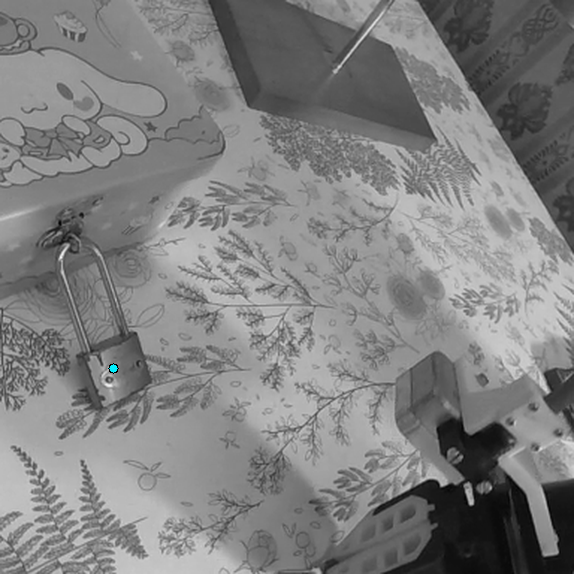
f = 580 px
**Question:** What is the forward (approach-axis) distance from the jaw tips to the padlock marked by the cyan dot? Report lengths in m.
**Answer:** 0.159 m ahead.

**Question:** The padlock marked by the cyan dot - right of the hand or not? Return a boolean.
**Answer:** False

